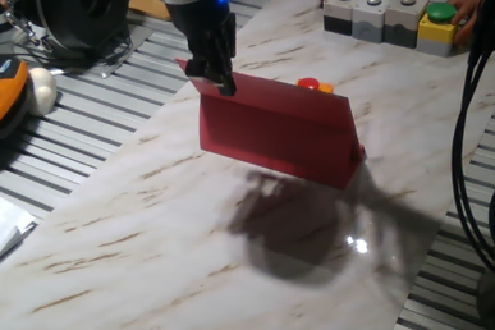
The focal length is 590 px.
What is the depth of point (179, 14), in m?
0.715
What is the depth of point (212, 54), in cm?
77.2
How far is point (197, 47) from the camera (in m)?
0.748
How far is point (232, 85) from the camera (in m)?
0.849
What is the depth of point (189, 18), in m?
0.715
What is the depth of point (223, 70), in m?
0.802
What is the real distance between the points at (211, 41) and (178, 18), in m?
0.055
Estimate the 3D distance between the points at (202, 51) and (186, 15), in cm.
5.1
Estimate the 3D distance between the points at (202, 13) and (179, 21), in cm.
3.3
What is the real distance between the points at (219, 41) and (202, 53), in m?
0.031
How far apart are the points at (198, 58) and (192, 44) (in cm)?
1.9
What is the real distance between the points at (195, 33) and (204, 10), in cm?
3.4
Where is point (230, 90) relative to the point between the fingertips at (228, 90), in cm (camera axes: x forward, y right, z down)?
-1.8, 0.6, 0.4
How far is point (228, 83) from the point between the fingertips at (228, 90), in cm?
2.7
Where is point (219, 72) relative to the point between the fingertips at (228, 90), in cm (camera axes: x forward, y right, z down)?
-5.1, -0.6, -1.4
